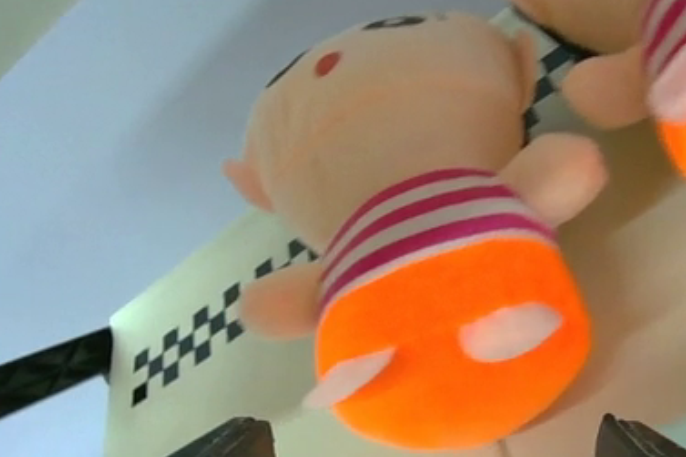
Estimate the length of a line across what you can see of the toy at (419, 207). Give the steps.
Actual size ≈ 14.4 cm
Endpoints: (399, 19), (445, 448)
Size in pixels = √((445 − 399)² + (448 − 19)²) = 431 px
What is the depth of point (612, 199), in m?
0.26
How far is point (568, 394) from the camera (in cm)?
23.5
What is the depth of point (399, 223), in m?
0.20
